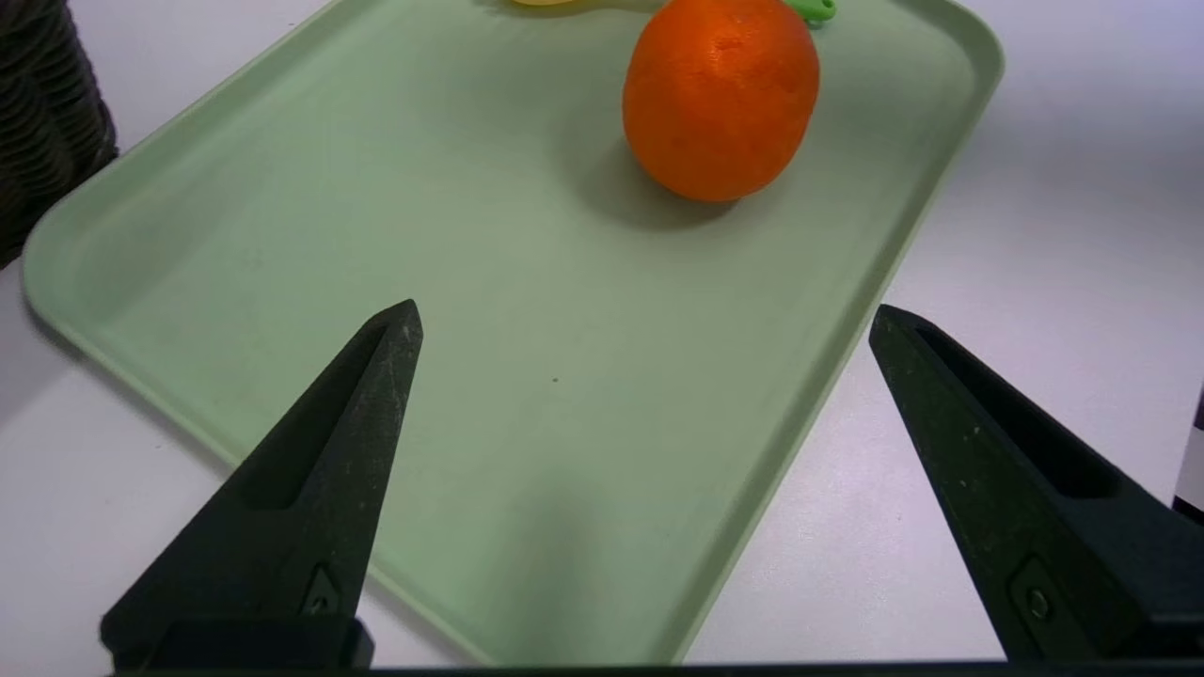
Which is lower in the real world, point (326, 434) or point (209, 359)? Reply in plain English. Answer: Of point (326, 434) and point (209, 359), point (209, 359) is lower.
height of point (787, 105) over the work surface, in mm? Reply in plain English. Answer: Point (787, 105) is 62mm above the work surface.
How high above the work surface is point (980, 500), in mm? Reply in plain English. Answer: Relative to the work surface, the height of point (980, 500) is 136mm.
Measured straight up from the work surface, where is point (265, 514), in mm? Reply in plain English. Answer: Relative to the work surface, the height of point (265, 514) is 140mm.
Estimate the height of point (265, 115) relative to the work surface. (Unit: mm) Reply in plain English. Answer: Relative to the work surface, the height of point (265, 115) is 0mm.
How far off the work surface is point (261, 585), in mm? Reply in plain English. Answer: Measured up from the work surface, point (261, 585) is at 146mm.
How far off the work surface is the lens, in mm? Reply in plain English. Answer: The lens's height over the work surface is 219mm.
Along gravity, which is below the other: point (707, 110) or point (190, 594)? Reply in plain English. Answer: Of point (707, 110) and point (190, 594), point (707, 110) is lower.
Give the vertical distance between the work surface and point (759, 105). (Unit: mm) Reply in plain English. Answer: Relative to the work surface, the height of point (759, 105) is 64mm.
